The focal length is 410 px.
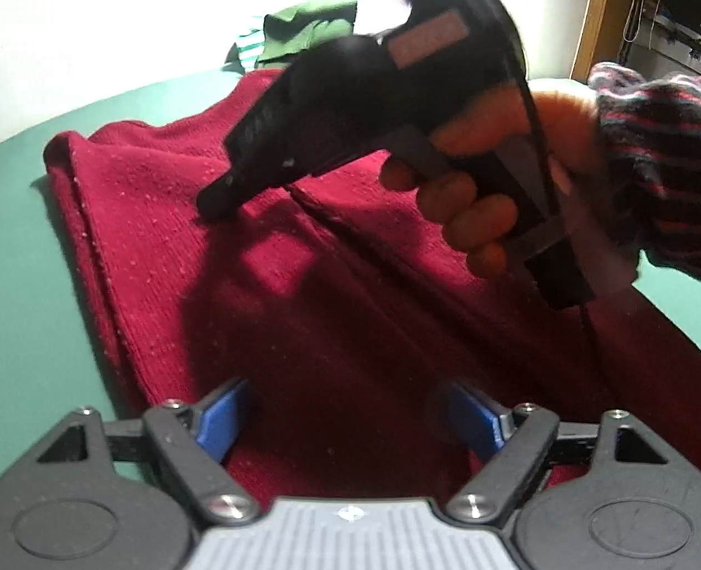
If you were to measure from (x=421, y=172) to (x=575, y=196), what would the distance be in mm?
68

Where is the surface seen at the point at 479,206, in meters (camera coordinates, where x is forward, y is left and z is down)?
(0.163, -0.053, -0.032)

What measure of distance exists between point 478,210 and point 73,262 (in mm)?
229

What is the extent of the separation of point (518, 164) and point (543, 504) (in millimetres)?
128

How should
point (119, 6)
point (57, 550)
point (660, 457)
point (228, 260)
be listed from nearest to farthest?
point (57, 550) < point (660, 457) < point (228, 260) < point (119, 6)

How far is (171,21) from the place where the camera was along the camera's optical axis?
46.4cm

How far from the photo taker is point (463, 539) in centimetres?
5.3

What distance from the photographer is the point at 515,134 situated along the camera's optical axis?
0.460 feet

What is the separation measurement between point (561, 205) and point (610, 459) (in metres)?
0.116

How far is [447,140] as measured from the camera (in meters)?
0.147

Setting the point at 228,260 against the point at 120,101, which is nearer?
the point at 228,260

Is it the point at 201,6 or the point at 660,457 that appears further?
the point at 201,6

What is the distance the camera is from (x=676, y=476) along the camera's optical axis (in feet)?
0.178

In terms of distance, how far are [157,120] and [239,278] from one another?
32.7 cm

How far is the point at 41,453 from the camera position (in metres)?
0.066

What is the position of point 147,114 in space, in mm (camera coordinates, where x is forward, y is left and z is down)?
(421, 244, -203)

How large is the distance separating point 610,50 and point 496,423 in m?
1.677

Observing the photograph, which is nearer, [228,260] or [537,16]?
[228,260]

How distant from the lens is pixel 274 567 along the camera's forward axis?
4.8 cm

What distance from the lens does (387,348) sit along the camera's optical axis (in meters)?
0.160

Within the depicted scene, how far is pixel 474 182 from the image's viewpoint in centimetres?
16.2

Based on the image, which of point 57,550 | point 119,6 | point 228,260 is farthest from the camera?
point 119,6

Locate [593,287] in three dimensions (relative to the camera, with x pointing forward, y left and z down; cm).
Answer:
(15.9, -10.6, 0.1)
